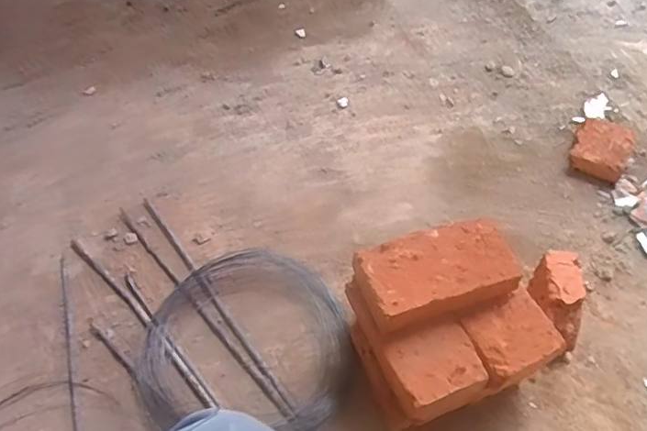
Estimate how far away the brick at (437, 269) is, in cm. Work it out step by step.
Edge pixels: (362, 296), (510, 246)
Physical size ≈ 19.8 cm
Size in pixels = √((510 − 362)² + (296 − 246)²) = 156 px
Focal length ≈ 550 px
Distance from the camera = focal length × physical size / size in pixels = 550 × 19.8 / 156 = 69.8 cm
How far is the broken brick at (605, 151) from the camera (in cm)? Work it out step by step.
Edge pixels: (574, 135), (630, 157)
Physical size ≈ 11.7 cm
Size in pixels = √((630 − 574)² + (157 − 135)²) = 60 px
Distance from the camera = focal length × physical size / size in pixels = 550 × 11.7 / 60 = 107.2 cm
